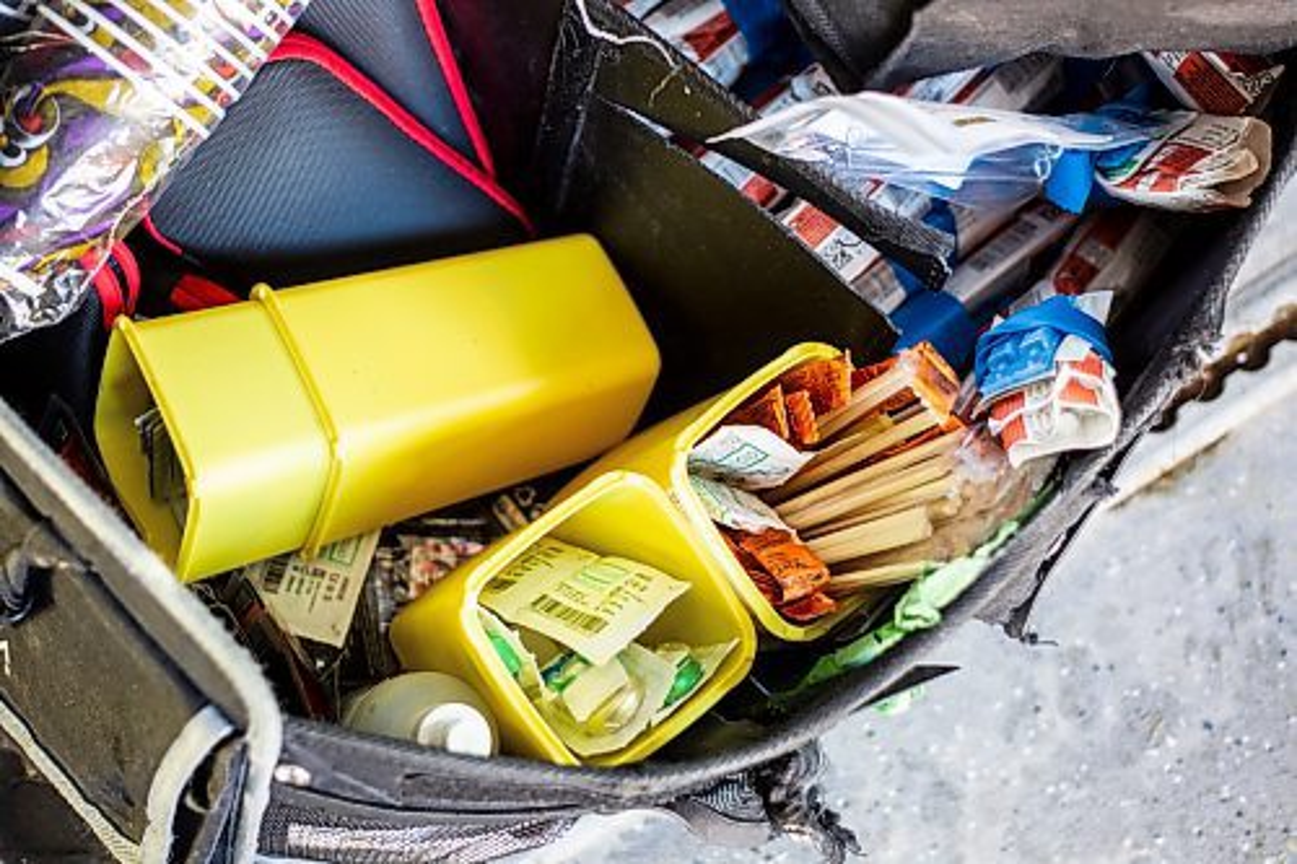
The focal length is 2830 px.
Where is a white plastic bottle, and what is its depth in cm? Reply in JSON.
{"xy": [426, 712], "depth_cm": 91.2}
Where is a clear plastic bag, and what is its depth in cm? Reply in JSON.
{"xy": [945, 141], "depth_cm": 97.2}
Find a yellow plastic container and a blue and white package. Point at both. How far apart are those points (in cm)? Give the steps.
Yellow plastic container: pixel (372, 398), depth ≈ 97.5 cm
Blue and white package: pixel (1038, 341), depth ≈ 94.8 cm
Difference in the image plane ≈ 22.7 cm
Depth difference = 97.5 − 94.8 = 2.7 cm
Straight-line distance = √(difference in the image plane² + depth difference²) = √(22.7² + 2.7²) = 22.9 cm
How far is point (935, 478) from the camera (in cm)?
95.4
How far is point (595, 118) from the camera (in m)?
1.048
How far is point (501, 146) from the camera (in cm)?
109.7
